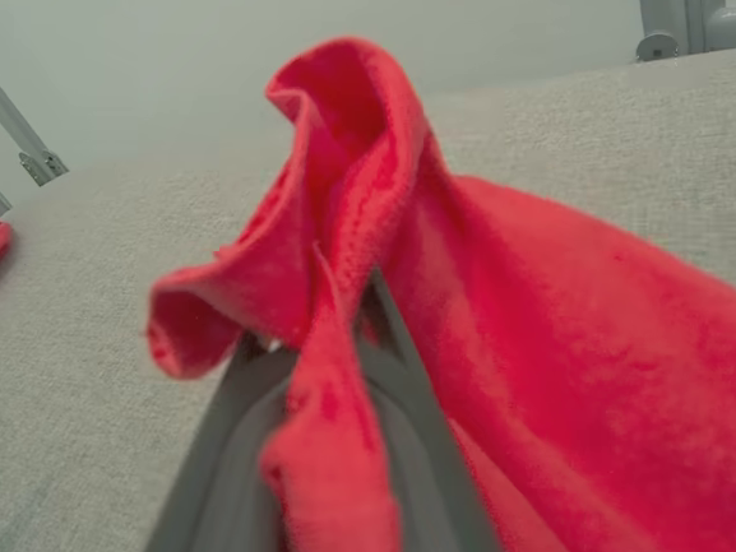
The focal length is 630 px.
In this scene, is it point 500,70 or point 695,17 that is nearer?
point 695,17

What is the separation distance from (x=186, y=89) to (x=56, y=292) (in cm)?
54.3

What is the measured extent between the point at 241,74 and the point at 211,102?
7.8cm

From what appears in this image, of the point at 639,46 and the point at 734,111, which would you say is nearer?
the point at 734,111

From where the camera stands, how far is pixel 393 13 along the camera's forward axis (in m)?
0.67

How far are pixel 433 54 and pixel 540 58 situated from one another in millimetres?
112

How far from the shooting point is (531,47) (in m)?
0.65

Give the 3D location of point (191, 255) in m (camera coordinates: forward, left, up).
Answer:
(0.347, 0.099, 0.011)

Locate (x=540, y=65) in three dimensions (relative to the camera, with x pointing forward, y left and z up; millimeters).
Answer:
(653, -177, 217)

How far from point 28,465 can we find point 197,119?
2.259ft

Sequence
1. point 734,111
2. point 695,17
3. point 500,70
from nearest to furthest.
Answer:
1. point 734,111
2. point 695,17
3. point 500,70

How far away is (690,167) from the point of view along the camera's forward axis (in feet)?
0.85

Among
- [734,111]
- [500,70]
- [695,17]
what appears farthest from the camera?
[500,70]

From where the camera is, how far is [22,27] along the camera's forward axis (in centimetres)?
86.7

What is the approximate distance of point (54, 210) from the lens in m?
0.50

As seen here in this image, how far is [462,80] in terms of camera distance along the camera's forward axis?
694 millimetres

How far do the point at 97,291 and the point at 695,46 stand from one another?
567mm

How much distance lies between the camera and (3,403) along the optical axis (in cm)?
31.5

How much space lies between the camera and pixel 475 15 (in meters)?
0.64

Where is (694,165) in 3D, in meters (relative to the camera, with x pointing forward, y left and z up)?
(0.261, -0.129, 0.045)

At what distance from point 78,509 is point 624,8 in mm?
597

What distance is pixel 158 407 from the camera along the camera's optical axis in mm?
268
